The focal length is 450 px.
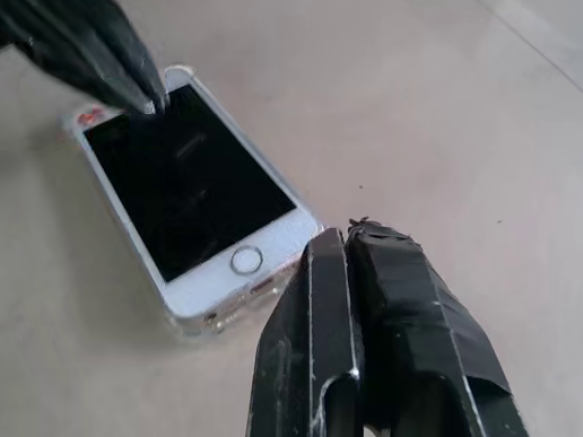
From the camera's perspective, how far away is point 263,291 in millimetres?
149

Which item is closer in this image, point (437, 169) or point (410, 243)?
point (410, 243)

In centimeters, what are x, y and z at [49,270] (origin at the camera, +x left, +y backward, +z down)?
(8.7, -16.2, 1.9)

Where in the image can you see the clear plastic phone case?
(214, 323)

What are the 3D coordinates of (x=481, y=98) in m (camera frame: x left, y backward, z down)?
(-0.087, -0.198, -0.055)

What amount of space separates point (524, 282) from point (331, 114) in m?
0.104

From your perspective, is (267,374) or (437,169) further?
(437,169)

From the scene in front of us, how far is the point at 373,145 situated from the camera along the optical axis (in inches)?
7.32

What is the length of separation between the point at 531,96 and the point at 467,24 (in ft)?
0.194

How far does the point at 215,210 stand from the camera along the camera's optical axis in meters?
0.157

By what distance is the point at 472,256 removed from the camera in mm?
155

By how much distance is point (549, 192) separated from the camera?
168 millimetres

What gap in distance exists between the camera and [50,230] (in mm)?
171

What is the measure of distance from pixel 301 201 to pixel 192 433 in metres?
0.080

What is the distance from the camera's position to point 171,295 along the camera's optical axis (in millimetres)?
141

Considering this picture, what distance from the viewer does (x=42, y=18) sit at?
0.136 m

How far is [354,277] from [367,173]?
0.110m
